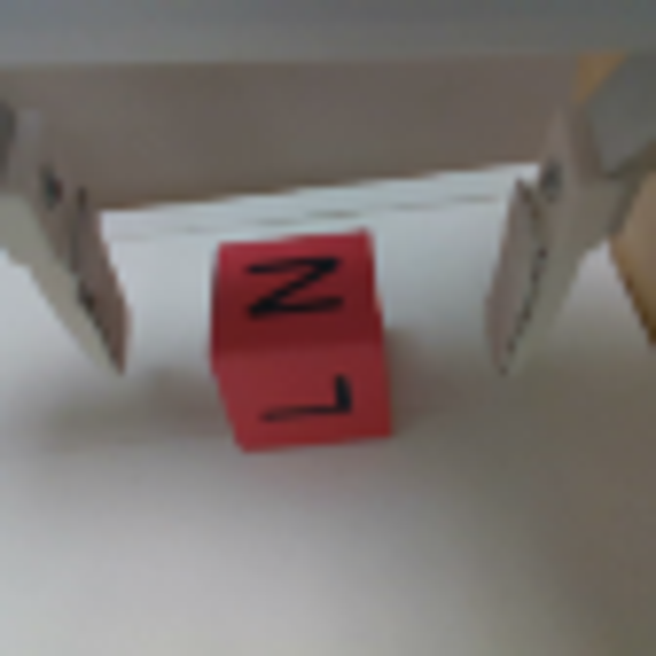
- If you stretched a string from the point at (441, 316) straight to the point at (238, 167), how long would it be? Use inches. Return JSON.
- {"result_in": 6.6}
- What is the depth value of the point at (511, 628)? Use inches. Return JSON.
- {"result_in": 5.9}
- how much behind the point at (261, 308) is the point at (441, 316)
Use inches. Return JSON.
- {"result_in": 1.6}
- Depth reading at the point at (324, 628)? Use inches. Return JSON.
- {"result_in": 6.0}
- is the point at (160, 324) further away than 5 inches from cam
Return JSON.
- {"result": true}
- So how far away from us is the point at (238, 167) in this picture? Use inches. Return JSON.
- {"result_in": 13.3}
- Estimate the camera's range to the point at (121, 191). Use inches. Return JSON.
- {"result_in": 13.3}
